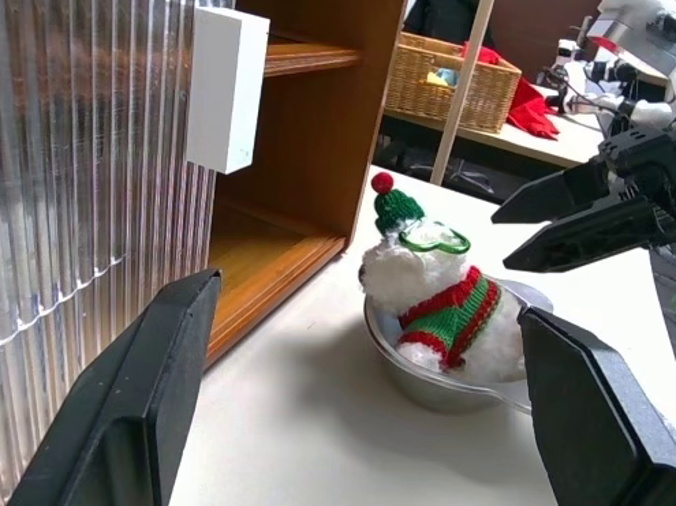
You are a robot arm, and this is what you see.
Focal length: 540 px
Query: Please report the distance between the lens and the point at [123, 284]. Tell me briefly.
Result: About 0.214 m.
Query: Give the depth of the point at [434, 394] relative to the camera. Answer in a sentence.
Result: It's about 0.309 m away.
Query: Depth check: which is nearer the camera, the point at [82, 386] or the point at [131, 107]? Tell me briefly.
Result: Looks like the point at [82, 386].
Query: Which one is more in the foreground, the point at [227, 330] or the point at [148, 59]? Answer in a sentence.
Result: That would be the point at [148, 59].
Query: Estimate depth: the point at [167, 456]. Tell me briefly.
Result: Maybe 0.075 m.
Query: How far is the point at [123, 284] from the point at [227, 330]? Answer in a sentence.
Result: The distance is about 0.123 m.
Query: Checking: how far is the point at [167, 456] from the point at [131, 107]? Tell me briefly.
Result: Around 0.144 m, point to point.
